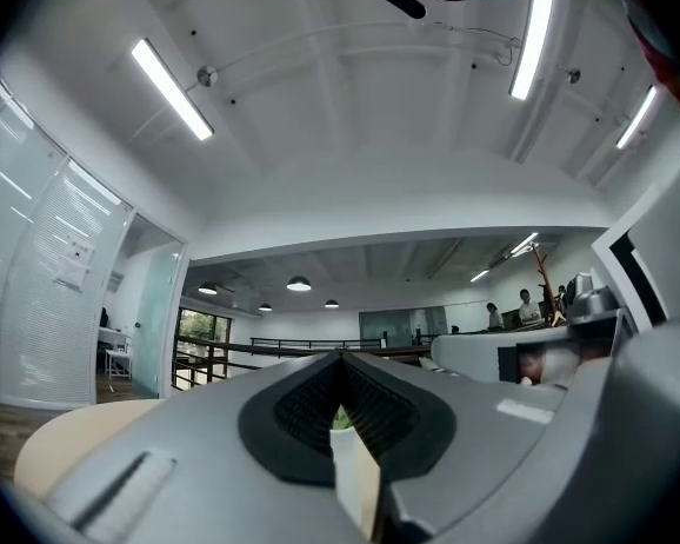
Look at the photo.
Along the camera's viewing axis, pixel x=238, y=139 is 2.1 m out.
The vector from pixel x=298, y=171 to pixel x=238, y=139 has a length of 1.1 m.
Looking through the camera, pixel x=467, y=134 is about 2.0 m away.
Relative to the camera, pixel x=272, y=267 sits at a depth of 6.0 m.
In the depth comparison of pixel x=184, y=316 and pixel x=292, y=128, the closer one is pixel x=292, y=128.
